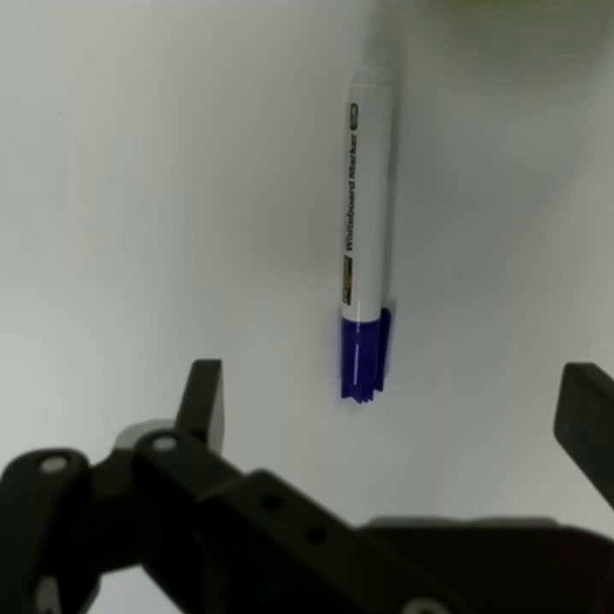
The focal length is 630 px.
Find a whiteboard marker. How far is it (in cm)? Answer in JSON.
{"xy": [366, 197], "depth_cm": 23.2}
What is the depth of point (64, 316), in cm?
25.9
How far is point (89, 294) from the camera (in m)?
0.256
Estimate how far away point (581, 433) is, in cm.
14.9
